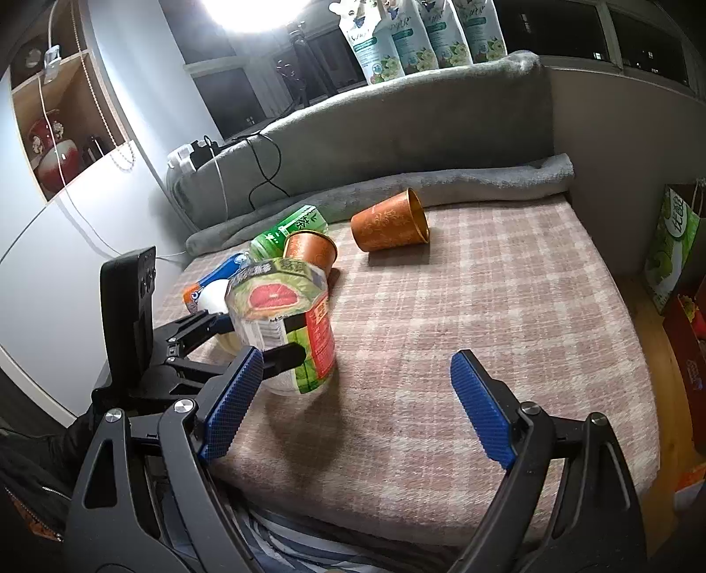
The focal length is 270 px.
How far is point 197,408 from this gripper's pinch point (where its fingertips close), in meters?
0.080

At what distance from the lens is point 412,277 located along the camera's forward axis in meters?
0.300

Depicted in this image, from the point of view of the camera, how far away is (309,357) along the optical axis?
189mm

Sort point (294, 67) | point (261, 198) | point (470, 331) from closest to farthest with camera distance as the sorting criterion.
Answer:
point (470, 331) → point (294, 67) → point (261, 198)

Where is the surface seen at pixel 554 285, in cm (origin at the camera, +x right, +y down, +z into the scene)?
(19.5, 0.7, 21.4)

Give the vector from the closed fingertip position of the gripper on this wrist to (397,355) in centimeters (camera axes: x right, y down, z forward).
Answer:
(3.6, 3.1, 10.1)

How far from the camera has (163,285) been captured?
1.950 feet

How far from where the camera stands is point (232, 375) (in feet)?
0.285

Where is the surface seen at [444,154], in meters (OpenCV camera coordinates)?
(0.138, -0.190, 0.371)

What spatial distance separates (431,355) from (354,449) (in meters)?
0.101

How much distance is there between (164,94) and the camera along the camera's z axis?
52.8 centimetres

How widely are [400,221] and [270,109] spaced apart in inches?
43.87

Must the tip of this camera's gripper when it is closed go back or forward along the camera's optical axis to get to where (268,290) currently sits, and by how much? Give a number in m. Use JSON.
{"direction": "forward", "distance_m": 0.053}

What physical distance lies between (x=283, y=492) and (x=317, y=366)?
116 mm

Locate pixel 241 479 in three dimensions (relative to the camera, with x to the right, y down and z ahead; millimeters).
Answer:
(-103, 182, 180)

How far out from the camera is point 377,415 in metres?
0.196

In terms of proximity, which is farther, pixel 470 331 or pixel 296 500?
pixel 470 331

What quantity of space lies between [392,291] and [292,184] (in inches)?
12.28

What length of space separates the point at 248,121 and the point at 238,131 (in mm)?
97

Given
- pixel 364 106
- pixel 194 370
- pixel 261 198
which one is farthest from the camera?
pixel 261 198

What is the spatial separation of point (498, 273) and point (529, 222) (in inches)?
4.06

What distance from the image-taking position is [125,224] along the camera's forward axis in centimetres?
49.3

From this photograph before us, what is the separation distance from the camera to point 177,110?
58.7cm

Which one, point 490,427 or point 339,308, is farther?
point 339,308

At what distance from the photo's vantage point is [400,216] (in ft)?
0.978

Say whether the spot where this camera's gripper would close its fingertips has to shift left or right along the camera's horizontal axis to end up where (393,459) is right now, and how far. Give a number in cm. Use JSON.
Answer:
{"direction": "right", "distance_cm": 2.7}

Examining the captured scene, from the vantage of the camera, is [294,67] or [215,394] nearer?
[215,394]
